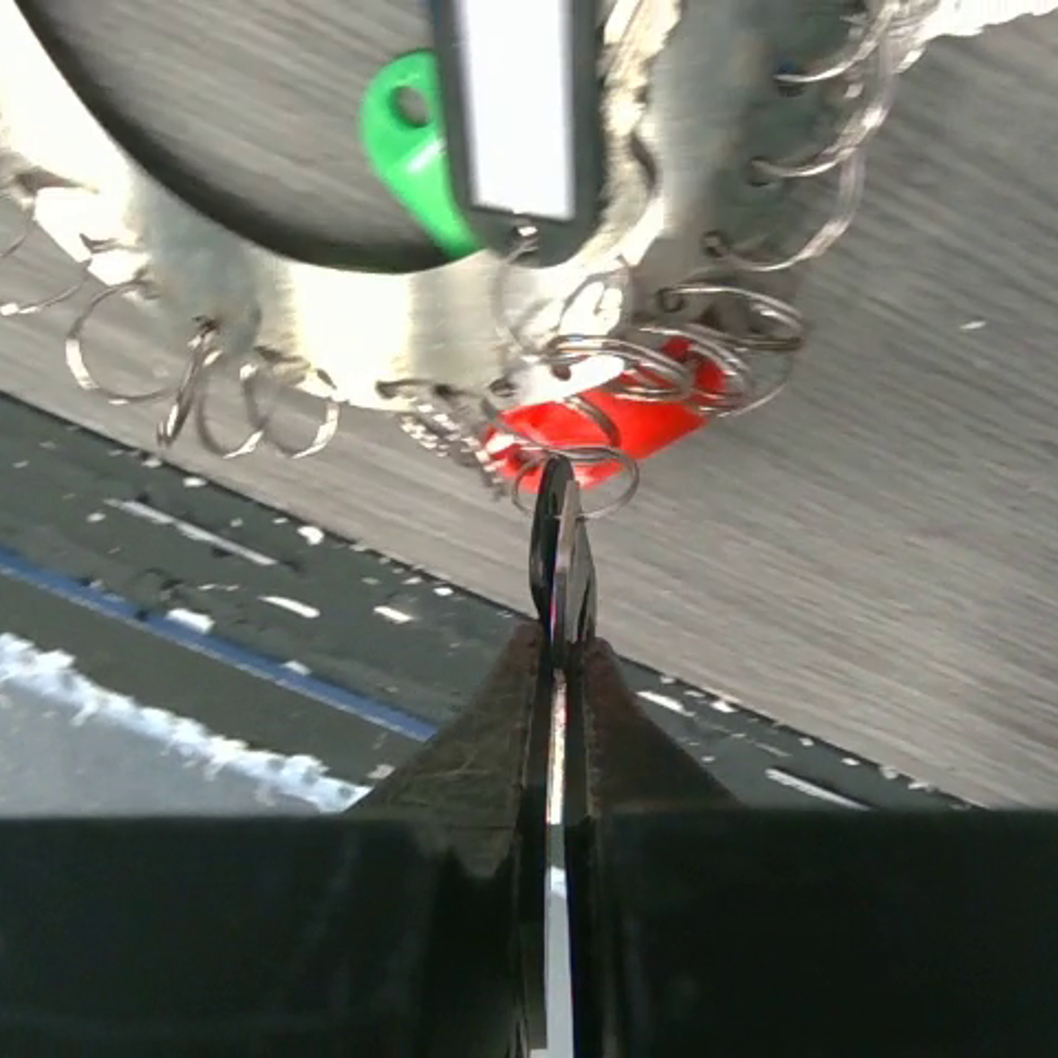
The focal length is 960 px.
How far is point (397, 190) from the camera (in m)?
0.139
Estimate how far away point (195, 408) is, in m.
0.189
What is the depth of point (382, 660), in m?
0.238
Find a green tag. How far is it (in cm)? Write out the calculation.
Pixel: (402, 111)
Endpoints: (390, 65), (431, 236)
Size in pixels = sqrt((431 - 390)**2 + (236 - 65)**2) = 176 px
Actual size ~ 2.4 cm
Depth = focal length * actual size / size in pixels = 960 * 2.4 / 176 = 13.1 cm
